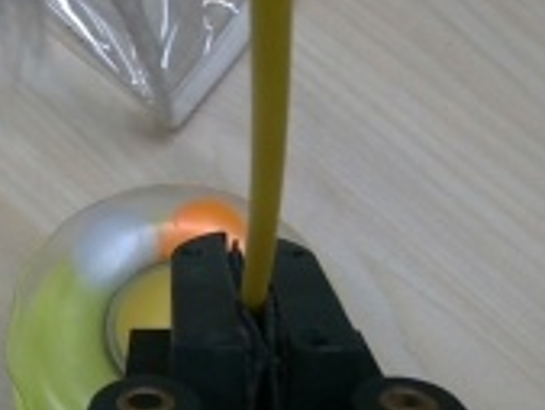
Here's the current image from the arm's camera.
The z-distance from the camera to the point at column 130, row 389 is 0.074 metres.
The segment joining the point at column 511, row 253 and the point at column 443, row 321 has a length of 0.039 metres.
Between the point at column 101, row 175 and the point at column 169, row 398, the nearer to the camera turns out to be the point at column 169, row 398.
